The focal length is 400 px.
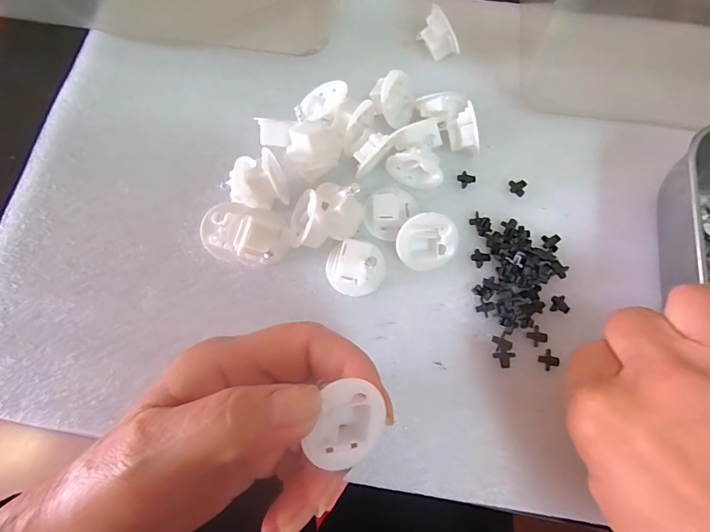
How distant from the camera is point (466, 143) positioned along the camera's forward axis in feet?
0.744

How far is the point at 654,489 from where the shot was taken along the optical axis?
0.407ft

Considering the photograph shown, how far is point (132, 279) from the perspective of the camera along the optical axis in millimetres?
236

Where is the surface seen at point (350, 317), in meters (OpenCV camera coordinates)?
(-0.003, 0.028, 0.216)

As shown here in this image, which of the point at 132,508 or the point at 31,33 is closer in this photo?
the point at 132,508

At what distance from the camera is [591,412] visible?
0.460 ft

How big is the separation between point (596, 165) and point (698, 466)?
0.561 feet

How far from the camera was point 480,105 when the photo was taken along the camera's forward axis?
0.251m

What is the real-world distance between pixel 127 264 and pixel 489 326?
0.695 feet

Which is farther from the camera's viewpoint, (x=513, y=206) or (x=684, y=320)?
(x=513, y=206)

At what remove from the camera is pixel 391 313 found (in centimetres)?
21.7

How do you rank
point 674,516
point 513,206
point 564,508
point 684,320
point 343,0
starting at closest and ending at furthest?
point 674,516 < point 684,320 < point 564,508 < point 513,206 < point 343,0

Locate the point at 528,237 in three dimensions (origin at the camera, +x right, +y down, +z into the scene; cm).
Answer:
(10.0, -1.6, 23.0)

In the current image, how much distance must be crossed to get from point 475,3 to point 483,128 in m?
0.103

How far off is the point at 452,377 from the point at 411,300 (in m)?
0.045

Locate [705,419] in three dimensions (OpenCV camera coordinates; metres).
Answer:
(0.109, 0.048, 0.124)

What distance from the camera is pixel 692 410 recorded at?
126 mm

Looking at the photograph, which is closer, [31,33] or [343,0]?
[343,0]

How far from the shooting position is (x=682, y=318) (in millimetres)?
153

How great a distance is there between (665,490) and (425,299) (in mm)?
124

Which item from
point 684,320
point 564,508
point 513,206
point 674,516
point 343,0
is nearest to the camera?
point 674,516

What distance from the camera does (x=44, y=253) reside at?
0.736 feet

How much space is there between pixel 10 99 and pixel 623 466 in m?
0.428
